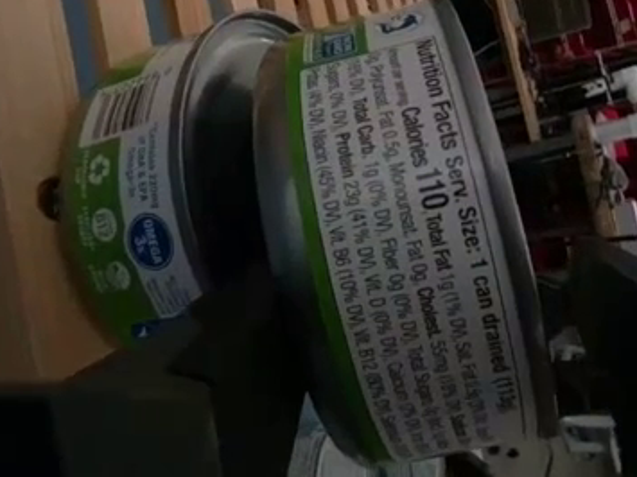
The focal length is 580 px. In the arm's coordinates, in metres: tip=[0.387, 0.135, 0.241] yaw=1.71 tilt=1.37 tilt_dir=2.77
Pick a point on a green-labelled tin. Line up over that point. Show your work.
Green-labelled tin: pixel (392, 226)
Going straight down, the gripper lands at: (163, 315)
Offset right in the picture ≈ -0.024 m, ignoring height (the point only appears right of the landing spot because of the viewpoint)
Offset up in the picture ≈ -0.007 m, ignoring height (the point only appears above the landing spot because of the viewpoint)
Picture right, in the arm's axes = (cos(yaw), sin(yaw)) = (cos(1.71), sin(1.71)) = (-0.139, 0.990)
Picture up, in the arm's axes = (-sin(yaw), cos(yaw)) = (-0.990, -0.139)
Move = offset right · picture right + offset up · picture up = -0.024 · (-0.139, 0.990) + (-0.007) · (-0.990, -0.139) = (0.010, -0.023) m
New position = tip + move = (0.387, 0.135) + (0.010, -0.023) = (0.397, 0.112) m
Distance to move = √(0.010² + (-0.023)²) = 0.025 m
Already lined up (within 0.02 m)? 0.025 ≥ 0.02, so no
